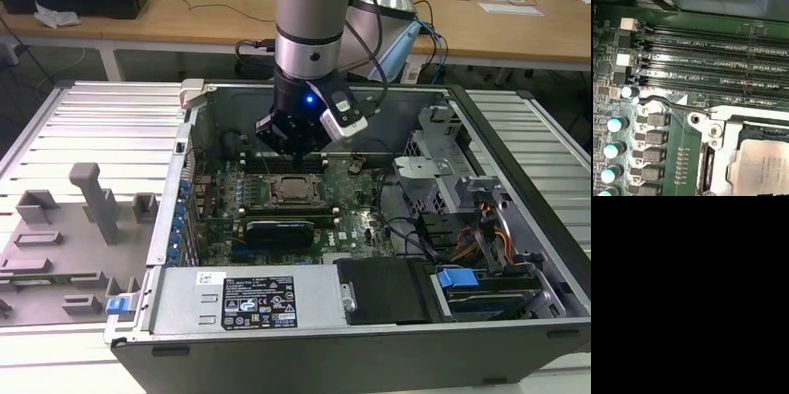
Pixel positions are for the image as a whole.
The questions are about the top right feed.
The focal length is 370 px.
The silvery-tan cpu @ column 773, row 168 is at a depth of 0.209 metres.
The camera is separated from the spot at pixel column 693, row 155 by 0.224 metres.
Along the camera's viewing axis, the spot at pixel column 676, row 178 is 0.225 metres out.
